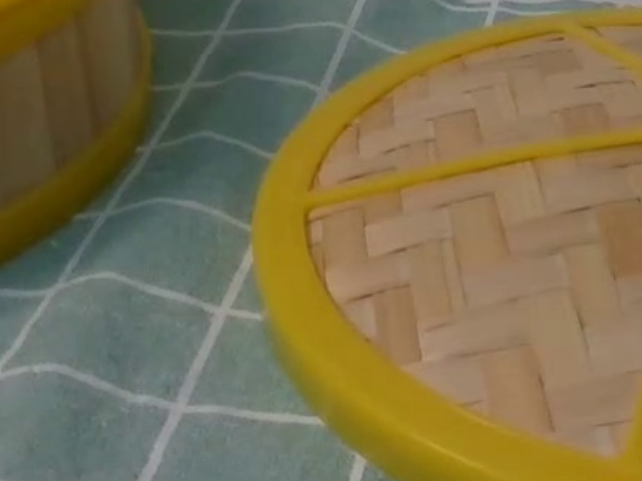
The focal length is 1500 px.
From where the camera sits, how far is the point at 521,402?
1.085ft

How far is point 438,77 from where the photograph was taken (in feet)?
1.487

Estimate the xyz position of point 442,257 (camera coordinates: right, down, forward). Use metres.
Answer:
(0.030, 0.004, 0.374)

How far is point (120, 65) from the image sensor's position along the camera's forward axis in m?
0.451

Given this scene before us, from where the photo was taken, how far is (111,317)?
39.7 centimetres

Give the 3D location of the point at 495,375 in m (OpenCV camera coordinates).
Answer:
(0.039, 0.031, 0.338)

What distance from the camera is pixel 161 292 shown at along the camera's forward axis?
40.4 cm

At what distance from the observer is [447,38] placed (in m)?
0.484

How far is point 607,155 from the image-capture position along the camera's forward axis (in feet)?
1.289

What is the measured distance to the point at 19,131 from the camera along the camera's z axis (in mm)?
410

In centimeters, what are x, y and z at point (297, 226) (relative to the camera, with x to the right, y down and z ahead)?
(-0.6, -0.4, 39.7)

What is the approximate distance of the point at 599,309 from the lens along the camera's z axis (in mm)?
348
